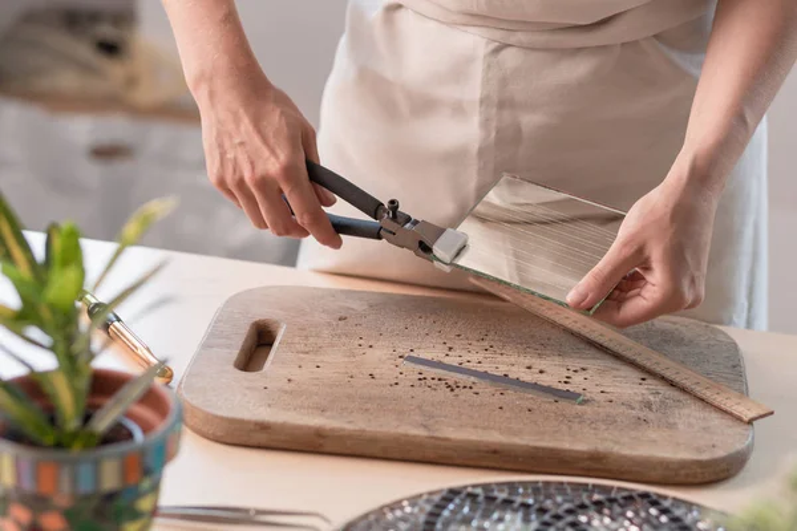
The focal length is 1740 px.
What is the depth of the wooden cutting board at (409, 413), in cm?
110.5
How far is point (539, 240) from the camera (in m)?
1.22
